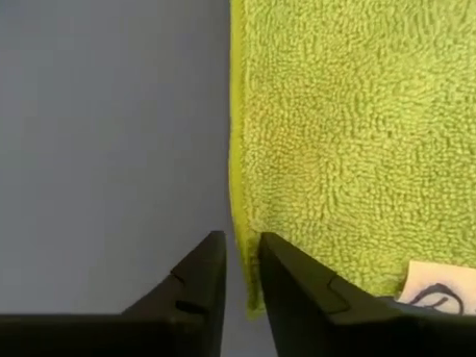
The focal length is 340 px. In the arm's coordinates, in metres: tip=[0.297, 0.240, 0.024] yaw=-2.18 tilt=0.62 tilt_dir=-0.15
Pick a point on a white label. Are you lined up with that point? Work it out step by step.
White label: pixel (442, 289)
Spot straight below the gripper: (255, 247)
Gap right in the picture ≈ 0.064 m
Gap up in the picture ≈ -0.015 m
Picture right, in the arm's axes = (cos(yaw), sin(yaw)) = (cos(-2.18), sin(-2.18)) = (-0.572, -0.820)
Picture up, in the arm's axes = (-sin(yaw), cos(yaw)) = (0.820, -0.572)
Move = gap right · picture right + gap up · picture up = 0.064 · (-0.572, -0.820) + (-0.015) · (0.820, -0.572) = (-0.049, -0.044) m
Target = tip + move = (0.297, 0.240) + (-0.049, -0.044) = (0.248, 0.196) m
Length of the move = √((-0.049)² + (-0.044)²) = 0.066 m
Lined up (within 0.02 m)? 0.066 ≥ 0.02, so no
